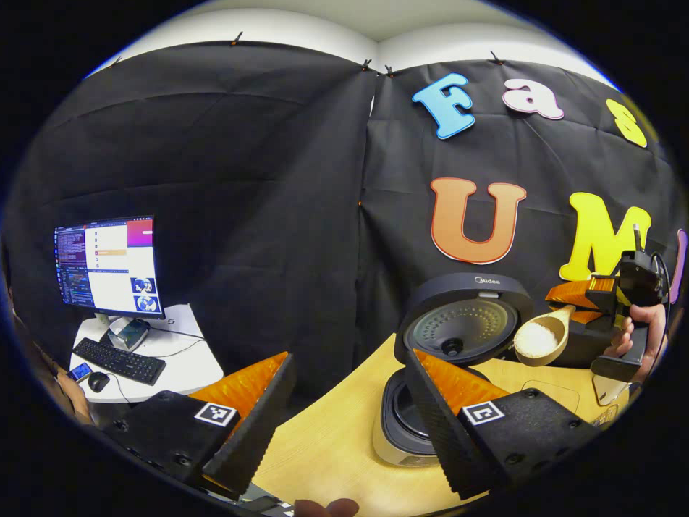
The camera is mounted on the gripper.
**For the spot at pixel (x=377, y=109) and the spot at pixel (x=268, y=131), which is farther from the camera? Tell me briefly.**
The farther one is the spot at pixel (x=377, y=109).

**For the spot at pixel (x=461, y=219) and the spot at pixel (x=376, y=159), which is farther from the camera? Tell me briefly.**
The farther one is the spot at pixel (x=376, y=159).

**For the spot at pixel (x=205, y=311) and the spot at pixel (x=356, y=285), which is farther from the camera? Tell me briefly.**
The farther one is the spot at pixel (x=356, y=285).

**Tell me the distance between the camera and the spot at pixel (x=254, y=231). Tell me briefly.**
750 millimeters, roughly.

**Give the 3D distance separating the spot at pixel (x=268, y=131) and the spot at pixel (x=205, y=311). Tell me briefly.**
roughly 776 millimeters

